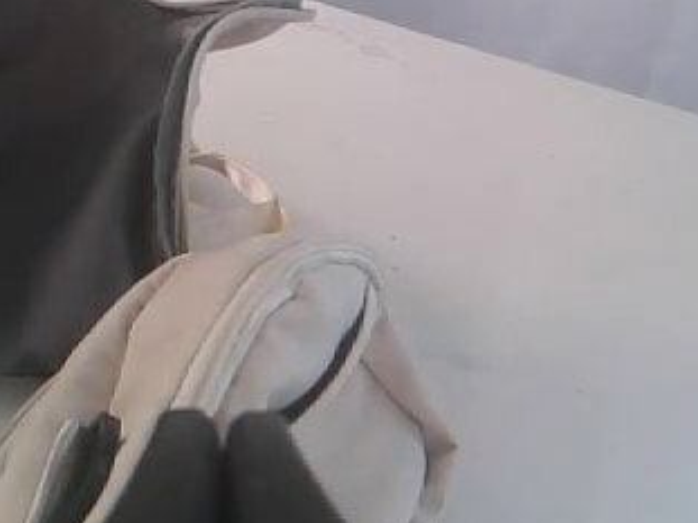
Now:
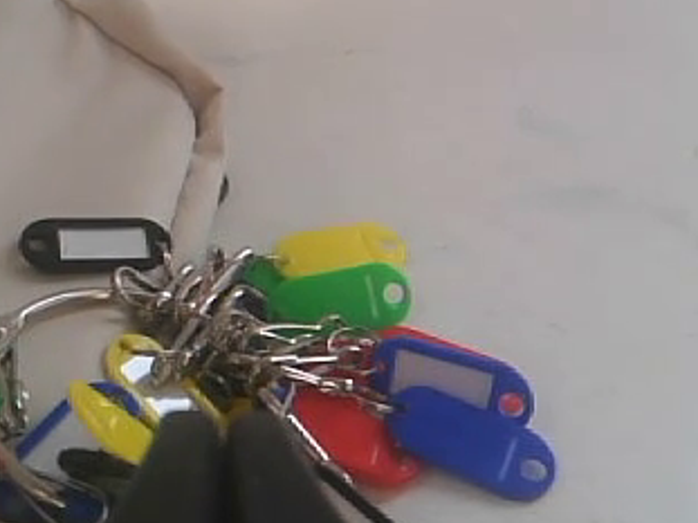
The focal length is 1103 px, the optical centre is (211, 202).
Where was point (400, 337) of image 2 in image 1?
out of view
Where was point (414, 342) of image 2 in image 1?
out of view
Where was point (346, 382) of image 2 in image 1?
out of view
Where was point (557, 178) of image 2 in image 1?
out of view
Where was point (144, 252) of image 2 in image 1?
out of view
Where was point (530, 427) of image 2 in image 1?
out of view
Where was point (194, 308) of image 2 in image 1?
out of view
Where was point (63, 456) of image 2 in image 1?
out of view
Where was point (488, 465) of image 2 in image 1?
out of view
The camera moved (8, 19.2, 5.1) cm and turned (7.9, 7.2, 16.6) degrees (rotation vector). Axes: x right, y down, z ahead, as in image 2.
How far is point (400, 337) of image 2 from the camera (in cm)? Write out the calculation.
Same point in image 1: out of view, so can't triangulate
Depth by eye ≈ 33.6 cm
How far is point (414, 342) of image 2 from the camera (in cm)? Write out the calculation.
Same point in image 1: out of view, so can't triangulate
Depth by eye ≈ 33.4 cm
